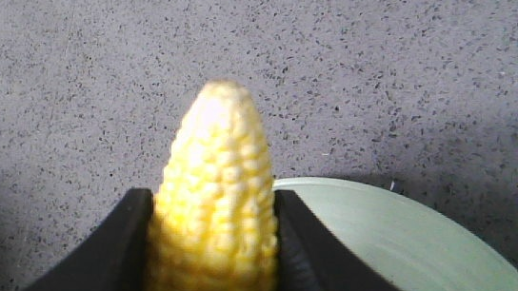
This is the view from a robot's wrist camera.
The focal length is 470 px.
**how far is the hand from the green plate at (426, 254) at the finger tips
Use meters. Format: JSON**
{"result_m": 0.108}

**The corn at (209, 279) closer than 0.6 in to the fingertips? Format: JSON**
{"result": false}

